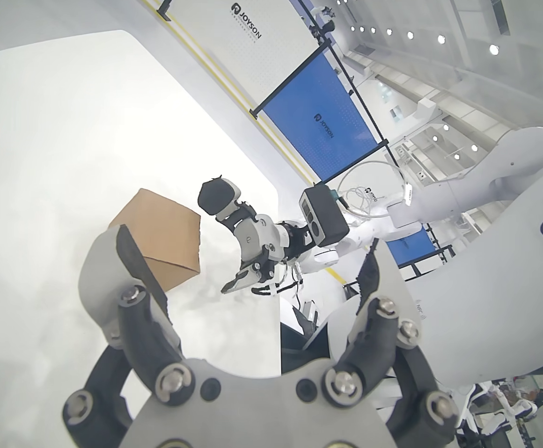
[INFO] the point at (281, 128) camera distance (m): 3.05
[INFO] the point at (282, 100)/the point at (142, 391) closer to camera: point at (142, 391)
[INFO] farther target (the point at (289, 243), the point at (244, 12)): point at (244, 12)
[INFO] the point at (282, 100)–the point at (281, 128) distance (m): 0.34
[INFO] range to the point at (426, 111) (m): 5.35
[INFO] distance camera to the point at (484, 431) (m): 2.44
